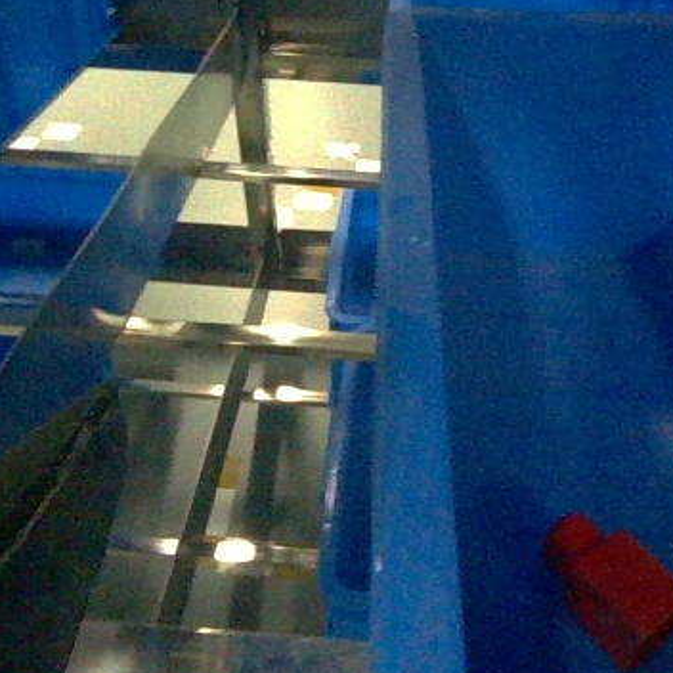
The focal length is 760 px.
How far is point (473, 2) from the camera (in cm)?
85.1
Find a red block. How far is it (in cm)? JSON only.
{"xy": [618, 586], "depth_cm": 30.1}
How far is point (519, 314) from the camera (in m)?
0.484
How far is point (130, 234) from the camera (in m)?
0.546
